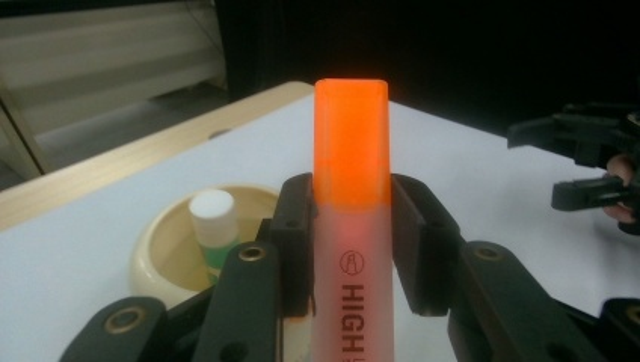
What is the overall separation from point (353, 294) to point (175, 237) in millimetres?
148

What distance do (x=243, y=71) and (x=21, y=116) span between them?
0.85 metres

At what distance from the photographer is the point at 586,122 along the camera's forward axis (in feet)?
0.93

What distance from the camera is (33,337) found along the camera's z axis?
22.0cm

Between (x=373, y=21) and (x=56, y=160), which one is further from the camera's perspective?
(x=56, y=160)

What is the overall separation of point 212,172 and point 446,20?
2.317ft

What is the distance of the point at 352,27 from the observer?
104.8 centimetres

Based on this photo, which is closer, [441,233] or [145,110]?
[441,233]

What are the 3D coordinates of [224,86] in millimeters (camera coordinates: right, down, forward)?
(-634, -622, 2150)

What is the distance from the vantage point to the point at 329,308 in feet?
0.27

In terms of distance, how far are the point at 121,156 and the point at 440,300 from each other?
0.46 meters

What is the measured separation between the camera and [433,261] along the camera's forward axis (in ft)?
0.24

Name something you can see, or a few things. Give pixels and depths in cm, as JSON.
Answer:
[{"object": "highlighter", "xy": [350, 227], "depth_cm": 8.3}, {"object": "holder", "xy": [162, 249], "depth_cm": 18.2}]

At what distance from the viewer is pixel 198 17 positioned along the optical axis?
157.6 centimetres

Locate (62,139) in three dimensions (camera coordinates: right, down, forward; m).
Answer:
(-1.250, -0.202, 1.574)

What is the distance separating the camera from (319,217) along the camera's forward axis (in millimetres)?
85

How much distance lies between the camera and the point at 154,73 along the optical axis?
1.50 m

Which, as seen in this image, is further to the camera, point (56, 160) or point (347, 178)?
point (56, 160)
